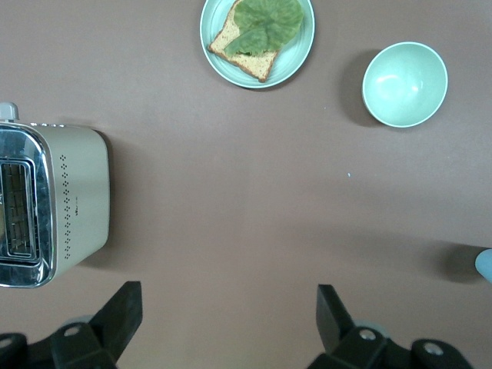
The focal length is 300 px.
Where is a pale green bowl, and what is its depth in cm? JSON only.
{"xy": [405, 78], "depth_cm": 52.0}
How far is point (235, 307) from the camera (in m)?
0.629
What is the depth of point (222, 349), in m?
0.648
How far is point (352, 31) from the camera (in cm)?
52.3
